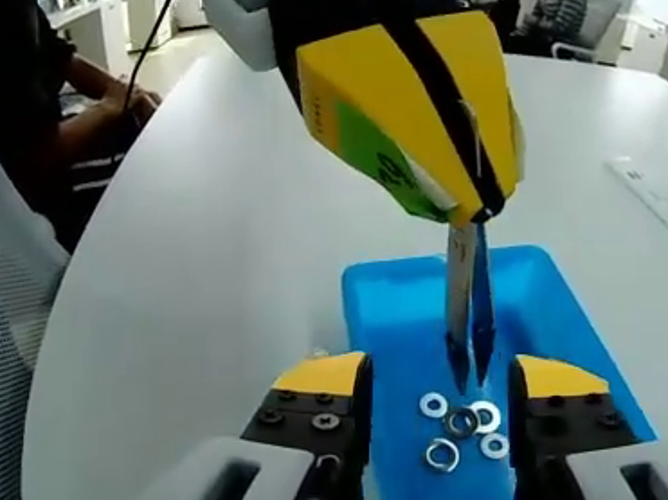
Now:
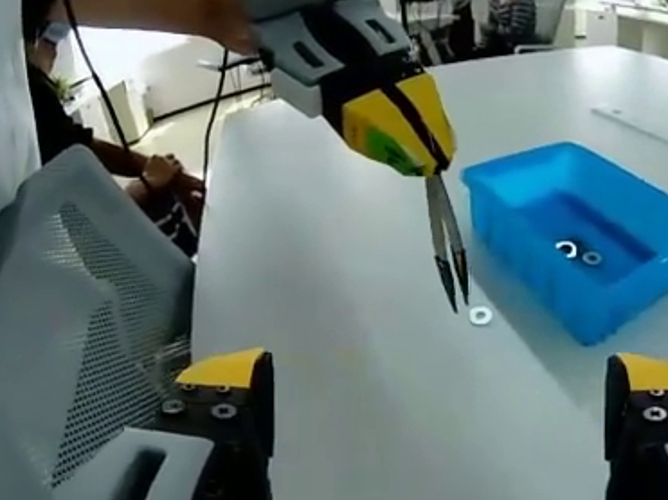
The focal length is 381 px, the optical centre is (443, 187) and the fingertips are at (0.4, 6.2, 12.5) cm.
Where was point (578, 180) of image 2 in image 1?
[533, 302]
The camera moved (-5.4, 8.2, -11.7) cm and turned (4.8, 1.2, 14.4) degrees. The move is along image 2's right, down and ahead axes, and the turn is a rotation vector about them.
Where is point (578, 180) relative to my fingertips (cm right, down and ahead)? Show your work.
In image 1: (533, 302)
Lens distortion: small
Corrected for the turn = (533, 302) rotated by (-4.8, -1.2, -14.4) degrees = (557, 311)
Parallax in y = 311 - 180 = 131 px
Pixels from centre = 311 - 187 = 124 px
Depth = (focal length * move down - pixels from centre * move ahead) / parallax = (381 * 8.2 - 124 * (-11.7)) / 131 = (3124.2 - (-1450.8)) / 131 = 4575 / 131 = 34.9 cm
Right of the camera ~ 13.0 cm
Down from the camera ~ -0.7 cm
Offset = (right, down, depth) - fingertips = (13.0, -0.7, 34.9) - (0.4, 6.2, 12.5) = (12.6, -6.9, 22.4) cm
Would the fingertips close on that exact spot? no
